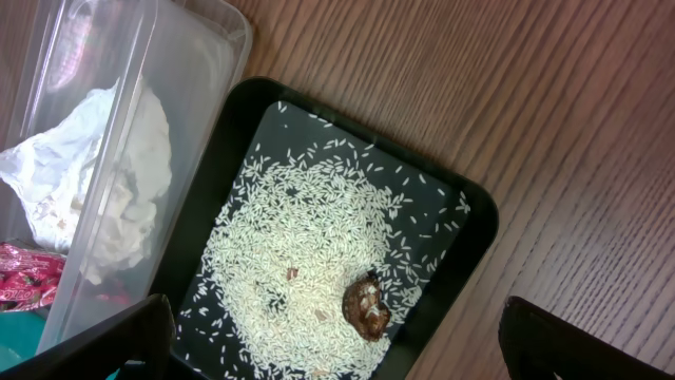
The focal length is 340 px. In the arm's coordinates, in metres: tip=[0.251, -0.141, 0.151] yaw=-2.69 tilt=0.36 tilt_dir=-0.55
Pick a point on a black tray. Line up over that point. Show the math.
Black tray: pixel (480, 211)
Going straight down, the gripper lands at: (379, 209)
Offset right in the picture ≈ 0.067 m
Offset up in the picture ≈ 0.003 m
Picture right, in the arm's axes = (cos(yaw), sin(yaw)) = (cos(-2.69), sin(-2.69)) = (-0.900, -0.436)
Picture up, in the arm's axes = (-sin(yaw), cos(yaw)) = (0.436, -0.900)
Move = offset right · picture right + offset up · picture up = 0.067 · (-0.900, -0.436) + 0.003 · (0.436, -0.900) = (-0.059, -0.032) m
Goal = tip + move = (0.251, -0.141) + (-0.059, -0.032) = (0.192, -0.173) m
Length of the move = √((-0.059)² + (-0.032)²) = 0.067 m
Lined up before moving (within 0.02 m)? 0.067 ≥ 0.02, so no
